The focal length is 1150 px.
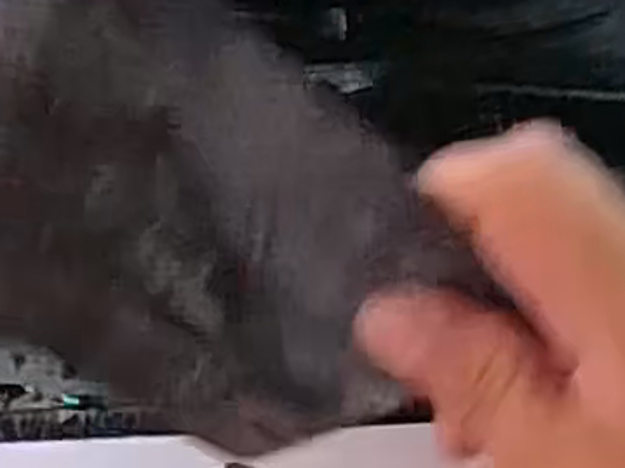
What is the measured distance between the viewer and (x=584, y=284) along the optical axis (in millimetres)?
206

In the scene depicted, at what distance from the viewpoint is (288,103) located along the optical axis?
201 mm

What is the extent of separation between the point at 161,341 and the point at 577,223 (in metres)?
0.097

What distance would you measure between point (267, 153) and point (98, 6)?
4.4 centimetres

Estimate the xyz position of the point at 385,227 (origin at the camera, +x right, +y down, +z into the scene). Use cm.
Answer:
(1.4, -0.1, 22.5)

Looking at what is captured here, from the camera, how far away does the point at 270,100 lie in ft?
0.656

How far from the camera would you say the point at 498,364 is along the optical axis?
227mm

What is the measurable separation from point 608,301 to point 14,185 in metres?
0.110

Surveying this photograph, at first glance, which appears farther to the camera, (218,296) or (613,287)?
(218,296)

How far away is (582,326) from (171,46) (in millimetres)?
88

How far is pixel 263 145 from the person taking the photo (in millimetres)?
206

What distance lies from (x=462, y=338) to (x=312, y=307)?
32mm

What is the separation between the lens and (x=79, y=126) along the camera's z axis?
0.201 metres

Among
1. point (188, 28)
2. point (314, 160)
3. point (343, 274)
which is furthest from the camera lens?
point (343, 274)

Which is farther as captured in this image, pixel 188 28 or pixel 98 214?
pixel 98 214

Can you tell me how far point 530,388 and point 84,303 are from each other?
9.3 cm

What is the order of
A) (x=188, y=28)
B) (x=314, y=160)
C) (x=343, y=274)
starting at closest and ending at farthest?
(x=188, y=28) → (x=314, y=160) → (x=343, y=274)

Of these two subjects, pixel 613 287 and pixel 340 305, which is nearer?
pixel 613 287

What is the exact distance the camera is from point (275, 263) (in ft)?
0.762

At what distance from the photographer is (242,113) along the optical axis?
200 millimetres

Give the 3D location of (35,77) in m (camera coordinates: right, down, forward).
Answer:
(-0.047, -0.027, 0.191)

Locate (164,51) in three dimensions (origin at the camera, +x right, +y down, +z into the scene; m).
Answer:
(-0.024, -0.030, 0.188)

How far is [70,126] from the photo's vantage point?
20.1 cm
